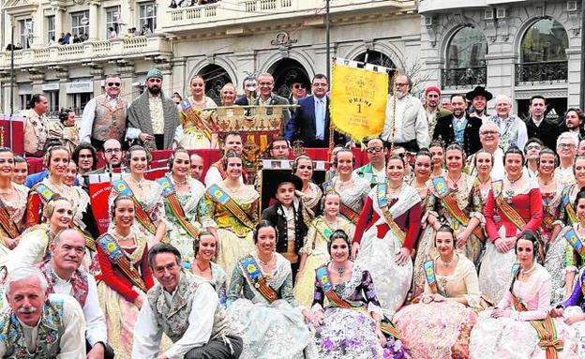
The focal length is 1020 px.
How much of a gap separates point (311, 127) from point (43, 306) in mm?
6565

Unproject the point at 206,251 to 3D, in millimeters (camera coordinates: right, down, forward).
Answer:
(-727, 612, 8664)

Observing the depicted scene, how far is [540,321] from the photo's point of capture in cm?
818

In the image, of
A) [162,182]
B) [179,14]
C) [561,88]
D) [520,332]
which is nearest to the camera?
[520,332]

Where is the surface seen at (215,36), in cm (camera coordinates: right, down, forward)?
(-257, -476, 3391)

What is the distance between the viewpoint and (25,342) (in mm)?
5754

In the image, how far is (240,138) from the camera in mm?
10727

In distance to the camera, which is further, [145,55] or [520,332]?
[145,55]

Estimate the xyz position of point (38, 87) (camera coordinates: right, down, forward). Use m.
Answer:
(-9.99, -3.62, 40.28)

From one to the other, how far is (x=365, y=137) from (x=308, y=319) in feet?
10.7

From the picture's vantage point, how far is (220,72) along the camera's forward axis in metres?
34.1

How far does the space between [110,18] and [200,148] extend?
91.4 feet

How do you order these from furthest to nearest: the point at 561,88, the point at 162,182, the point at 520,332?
the point at 561,88 > the point at 162,182 > the point at 520,332

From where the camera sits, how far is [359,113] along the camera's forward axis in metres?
11.1

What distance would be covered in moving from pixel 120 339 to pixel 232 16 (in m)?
25.1

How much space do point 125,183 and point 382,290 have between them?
2542 millimetres

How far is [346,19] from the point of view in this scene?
3009 cm

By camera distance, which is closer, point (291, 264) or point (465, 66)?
point (291, 264)

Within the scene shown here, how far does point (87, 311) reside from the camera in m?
6.58

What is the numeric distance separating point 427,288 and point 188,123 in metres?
4.09

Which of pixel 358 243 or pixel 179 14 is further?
pixel 179 14

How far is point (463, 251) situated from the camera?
962 centimetres

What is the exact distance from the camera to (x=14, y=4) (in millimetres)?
41875
